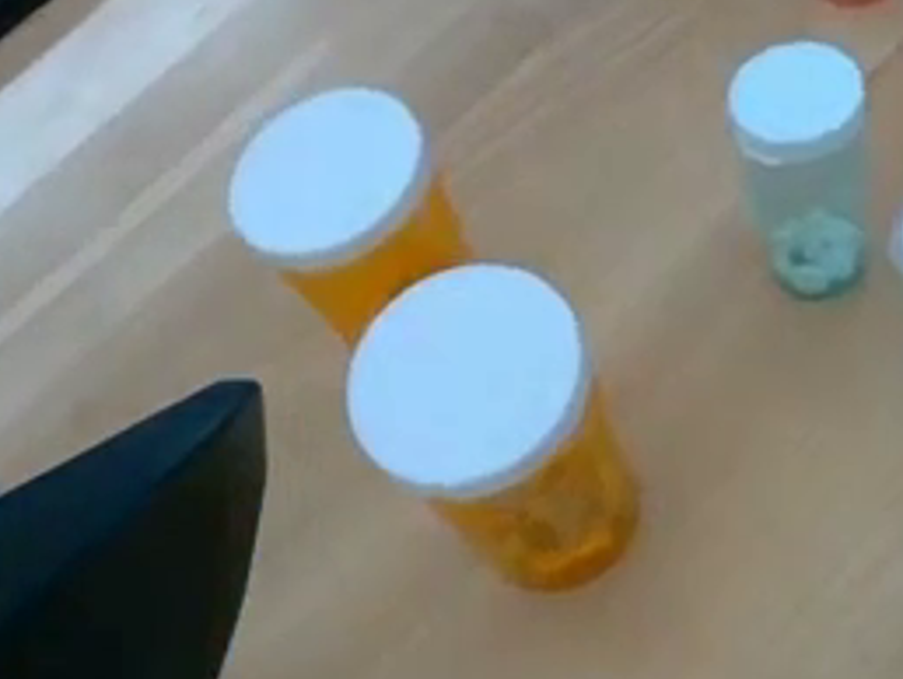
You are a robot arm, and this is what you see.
Could you tell me the width of the white cap at 467,372? Tell me briefly.
=> Just about 4.4 centimetres.
Looking at this photo, what's the depth of the white cap at 467,372? Tell me briefly.
=> About 20.2 centimetres from the camera.
